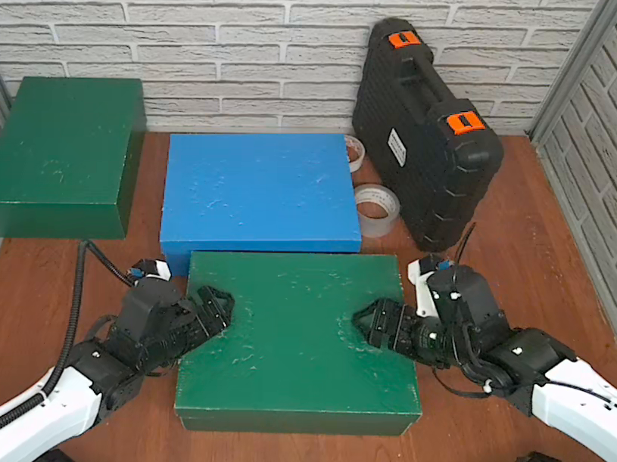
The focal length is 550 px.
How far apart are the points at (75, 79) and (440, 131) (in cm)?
75.6
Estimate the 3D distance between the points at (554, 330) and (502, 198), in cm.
28.7
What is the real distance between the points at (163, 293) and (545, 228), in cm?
79.9
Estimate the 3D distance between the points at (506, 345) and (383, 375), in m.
0.212
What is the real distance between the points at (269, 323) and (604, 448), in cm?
43.4
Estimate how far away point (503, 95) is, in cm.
120.5
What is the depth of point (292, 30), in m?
1.085
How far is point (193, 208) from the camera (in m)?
0.957
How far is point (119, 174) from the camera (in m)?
1.002
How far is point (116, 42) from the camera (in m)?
1.105
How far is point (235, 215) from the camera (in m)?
0.944
